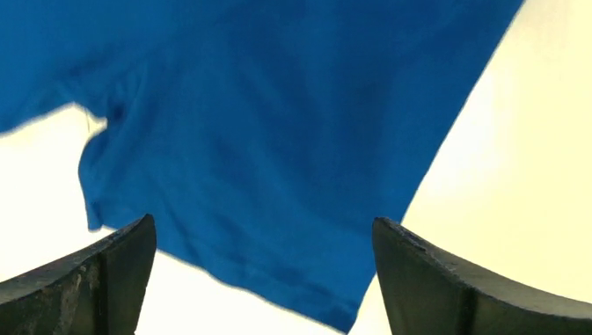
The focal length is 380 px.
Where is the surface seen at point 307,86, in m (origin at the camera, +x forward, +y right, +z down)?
(0.183, 0.005, -0.039)

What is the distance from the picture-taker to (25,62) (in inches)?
7.70

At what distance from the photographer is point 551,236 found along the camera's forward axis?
19.8 centimetres

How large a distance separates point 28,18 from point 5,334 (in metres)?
0.188

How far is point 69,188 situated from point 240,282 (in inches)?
4.74

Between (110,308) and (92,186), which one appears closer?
(110,308)

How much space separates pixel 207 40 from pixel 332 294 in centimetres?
15.7

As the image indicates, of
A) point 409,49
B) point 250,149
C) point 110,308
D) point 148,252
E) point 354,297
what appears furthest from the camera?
point 354,297

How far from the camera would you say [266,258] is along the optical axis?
0.729ft

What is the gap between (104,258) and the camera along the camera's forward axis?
0.097 meters

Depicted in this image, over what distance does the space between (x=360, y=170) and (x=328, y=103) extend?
0.124 feet

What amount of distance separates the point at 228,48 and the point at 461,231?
151mm

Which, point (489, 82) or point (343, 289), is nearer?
point (489, 82)

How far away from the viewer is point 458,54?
6.76 inches

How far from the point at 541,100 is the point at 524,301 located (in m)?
0.135

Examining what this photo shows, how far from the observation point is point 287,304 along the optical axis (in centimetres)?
23.4

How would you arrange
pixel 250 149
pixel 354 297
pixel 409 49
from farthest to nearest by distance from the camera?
pixel 354 297, pixel 250 149, pixel 409 49

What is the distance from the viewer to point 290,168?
200 mm

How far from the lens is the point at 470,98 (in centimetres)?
17.8

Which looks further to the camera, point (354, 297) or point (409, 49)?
point (354, 297)

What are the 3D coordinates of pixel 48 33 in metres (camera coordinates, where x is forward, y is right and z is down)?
(0.188, -0.128, -0.069)

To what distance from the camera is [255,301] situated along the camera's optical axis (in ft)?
0.782

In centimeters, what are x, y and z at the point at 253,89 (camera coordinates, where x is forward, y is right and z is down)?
(18.7, -2.1, -3.9)
